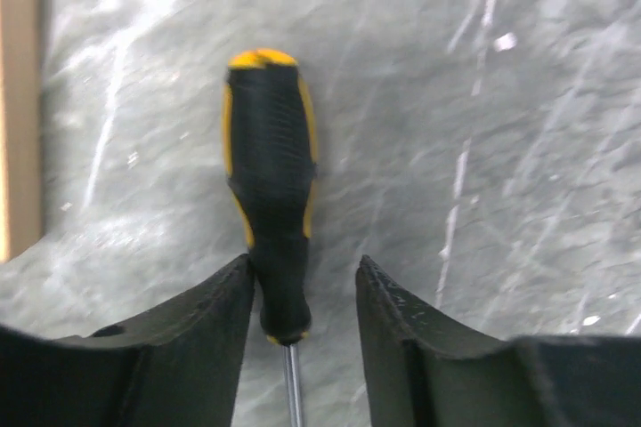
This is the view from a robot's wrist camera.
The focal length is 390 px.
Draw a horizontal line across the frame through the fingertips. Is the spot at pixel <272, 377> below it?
Yes.
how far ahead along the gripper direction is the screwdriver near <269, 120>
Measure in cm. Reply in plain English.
Ignoring sideways offset, the screwdriver near <269, 120> is ahead of the fingertips along the approach axis by 1.2 centimetres.
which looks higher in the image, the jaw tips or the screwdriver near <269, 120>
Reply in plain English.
The screwdriver near <269, 120> is higher in the image.
